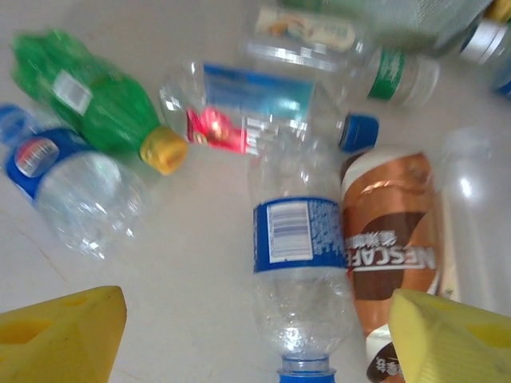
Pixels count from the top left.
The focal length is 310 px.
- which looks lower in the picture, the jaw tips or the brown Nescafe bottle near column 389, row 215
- The jaw tips are lower in the picture.
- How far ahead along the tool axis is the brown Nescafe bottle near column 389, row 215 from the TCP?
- Something like 85 millimeters.
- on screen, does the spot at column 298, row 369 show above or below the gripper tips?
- The spot at column 298, row 369 appears below the gripper tips in the picture.
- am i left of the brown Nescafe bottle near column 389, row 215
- yes
